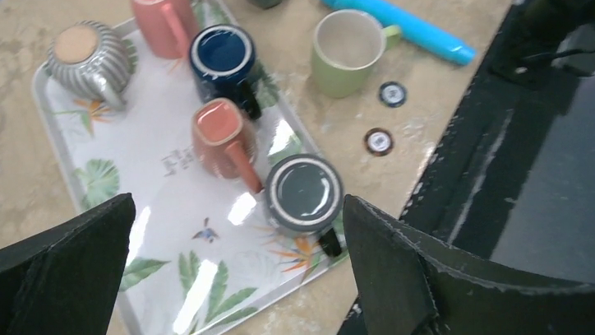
Is the grey ribbed mug seen at 88,53 further left than the gripper is?
(A) Yes
(B) No
-> (A)
Side of the leaf-printed white tray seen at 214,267 with respect to the end effector: left or right?
(A) right
(B) left
-> (B)
What forward distance along the approach axis separates the fingertips from the pink mug seen at 163,12?
(A) 17 cm
(B) 9 cm
(C) 33 cm
-> (C)
Is the dark blue mug seen at 223,52 within a radius of 20 cm around the gripper fingertips?
(A) No
(B) Yes
-> (A)
Say whether the arm needs to shift left or right to align with the pink mug seen at 163,12.
(A) right
(B) left
-> (B)
Robot, how far forward along the gripper's pointing direction is the leaf-printed white tray from your fingertips?
(A) 2 cm
(B) 1 cm
(C) 4 cm
(D) 9 cm
-> (D)
How far forward is the grey ribbed mug seen at 88,53, measured from the fingertips along where the gripper points?
(A) 18 cm
(B) 30 cm
-> (B)
